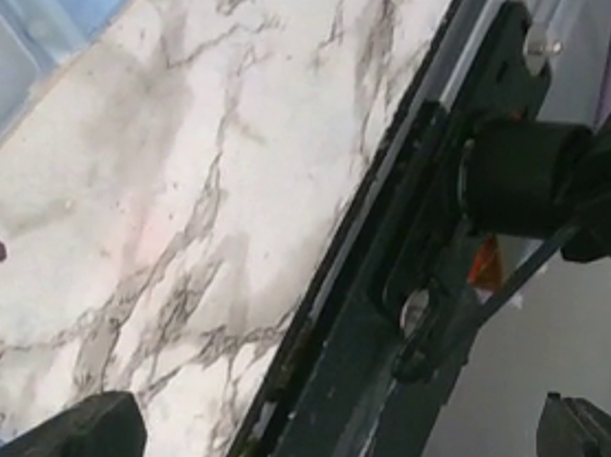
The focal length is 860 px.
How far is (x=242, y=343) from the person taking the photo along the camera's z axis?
0.358m

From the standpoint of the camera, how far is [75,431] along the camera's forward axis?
12.1 centimetres

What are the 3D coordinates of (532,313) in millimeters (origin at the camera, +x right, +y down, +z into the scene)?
(156, 58, 577)

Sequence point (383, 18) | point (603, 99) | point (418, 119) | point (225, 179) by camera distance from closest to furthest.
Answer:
1. point (225, 179)
2. point (383, 18)
3. point (418, 119)
4. point (603, 99)

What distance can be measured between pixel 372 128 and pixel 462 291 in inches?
4.74

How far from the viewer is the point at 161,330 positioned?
32.3cm

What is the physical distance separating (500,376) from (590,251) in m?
0.174

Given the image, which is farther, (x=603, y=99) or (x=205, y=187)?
(x=603, y=99)

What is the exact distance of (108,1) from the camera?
27.8cm

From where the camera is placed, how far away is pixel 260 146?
1.154 feet

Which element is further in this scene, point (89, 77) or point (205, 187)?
point (205, 187)

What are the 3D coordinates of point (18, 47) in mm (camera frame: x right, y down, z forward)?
(-80, -50, 255)

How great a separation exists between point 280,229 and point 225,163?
0.043 meters

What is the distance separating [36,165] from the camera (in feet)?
0.901

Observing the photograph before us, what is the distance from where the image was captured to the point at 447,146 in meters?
0.449

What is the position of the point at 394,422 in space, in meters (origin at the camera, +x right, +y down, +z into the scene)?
(0.048, 0.104, 0.452)

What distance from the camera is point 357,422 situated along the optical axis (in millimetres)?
430

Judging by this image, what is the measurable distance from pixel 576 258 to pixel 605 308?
0.314 meters

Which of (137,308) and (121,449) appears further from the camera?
(137,308)

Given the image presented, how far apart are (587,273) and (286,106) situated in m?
0.375

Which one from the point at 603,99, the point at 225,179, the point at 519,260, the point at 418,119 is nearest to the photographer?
the point at 225,179

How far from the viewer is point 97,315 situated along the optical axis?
300 mm

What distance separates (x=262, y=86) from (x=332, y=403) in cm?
15.7
